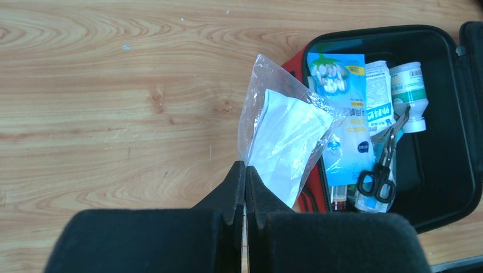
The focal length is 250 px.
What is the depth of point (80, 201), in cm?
29.7
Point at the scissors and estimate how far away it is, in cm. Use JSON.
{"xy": [377, 174], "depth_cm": 32.8}
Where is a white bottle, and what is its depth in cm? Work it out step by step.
Location: (408, 91)
Edge pixels: (402, 65), (416, 131)
Size in pixels = sqrt((416 - 402)^2 + (131 - 65)^2) = 67 px
True size ≈ 9.9 cm
Distance = focal length * true size / size in pixels = 250 * 9.9 / 67 = 36.9 cm
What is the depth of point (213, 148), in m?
0.334
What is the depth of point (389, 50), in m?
0.365
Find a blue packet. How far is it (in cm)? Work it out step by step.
Location: (338, 79)
Edge pixels: (334, 54), (347, 184)
Size in pixels = sqrt((347 - 334)^2 + (184 - 54)^2) = 131 px
True size ≈ 17.3 cm
Distance = focal length * true size / size in pixels = 250 * 17.3 / 131 = 33.0 cm
